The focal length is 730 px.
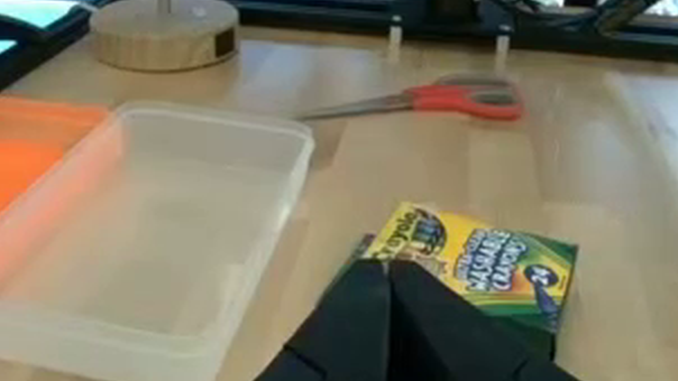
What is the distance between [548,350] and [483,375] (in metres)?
0.274

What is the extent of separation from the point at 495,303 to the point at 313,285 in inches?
3.86

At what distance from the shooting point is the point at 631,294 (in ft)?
1.292

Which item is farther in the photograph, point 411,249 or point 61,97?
point 61,97

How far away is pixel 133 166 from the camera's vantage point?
478 mm

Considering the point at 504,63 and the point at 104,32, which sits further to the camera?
the point at 504,63

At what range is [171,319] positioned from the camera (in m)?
0.354

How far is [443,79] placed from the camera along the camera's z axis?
2.099 feet

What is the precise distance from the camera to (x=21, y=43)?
25.20 inches

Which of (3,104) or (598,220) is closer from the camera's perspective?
(598,220)

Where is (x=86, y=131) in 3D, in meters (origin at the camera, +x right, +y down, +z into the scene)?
(-0.176, -0.041, 0.500)

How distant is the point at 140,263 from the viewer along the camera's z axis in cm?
39.1

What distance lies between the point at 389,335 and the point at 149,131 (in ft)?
1.422

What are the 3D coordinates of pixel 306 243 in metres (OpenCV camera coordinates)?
(-0.019, 0.030, 0.421)

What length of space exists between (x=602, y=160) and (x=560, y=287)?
20.9cm

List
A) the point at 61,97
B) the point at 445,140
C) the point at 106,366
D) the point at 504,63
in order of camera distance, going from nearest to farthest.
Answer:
1. the point at 106,366
2. the point at 445,140
3. the point at 61,97
4. the point at 504,63

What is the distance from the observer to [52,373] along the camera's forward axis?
0.323 m

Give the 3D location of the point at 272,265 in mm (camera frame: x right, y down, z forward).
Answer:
(-37, 41, 399)

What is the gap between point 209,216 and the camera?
43.6 centimetres

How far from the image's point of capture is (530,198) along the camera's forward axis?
1.567 ft

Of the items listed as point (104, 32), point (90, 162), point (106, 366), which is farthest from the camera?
point (104, 32)

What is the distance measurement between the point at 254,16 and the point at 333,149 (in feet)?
0.988

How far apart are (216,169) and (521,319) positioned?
0.237 metres
